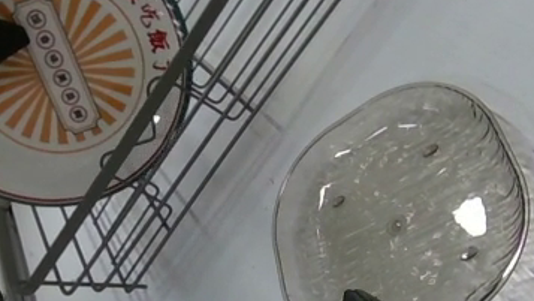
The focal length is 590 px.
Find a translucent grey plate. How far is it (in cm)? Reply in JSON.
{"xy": [404, 202], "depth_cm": 32.6}
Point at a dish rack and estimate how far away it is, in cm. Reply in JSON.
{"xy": [247, 38], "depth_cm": 47.5}
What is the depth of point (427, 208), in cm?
31.4
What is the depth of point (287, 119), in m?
0.420
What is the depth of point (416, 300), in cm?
30.3
